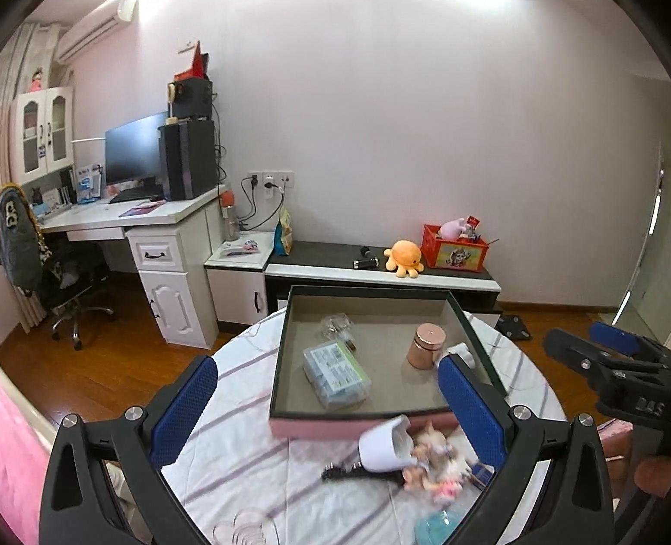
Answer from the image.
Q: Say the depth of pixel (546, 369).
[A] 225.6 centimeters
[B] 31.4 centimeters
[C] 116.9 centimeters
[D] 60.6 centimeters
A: C
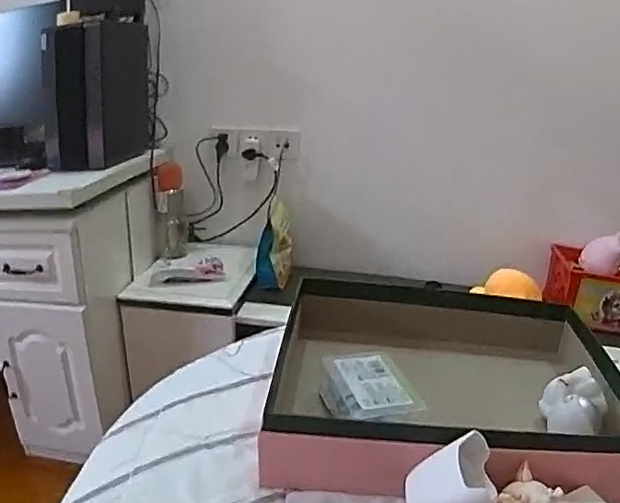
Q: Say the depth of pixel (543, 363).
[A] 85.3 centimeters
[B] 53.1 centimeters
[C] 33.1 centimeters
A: B
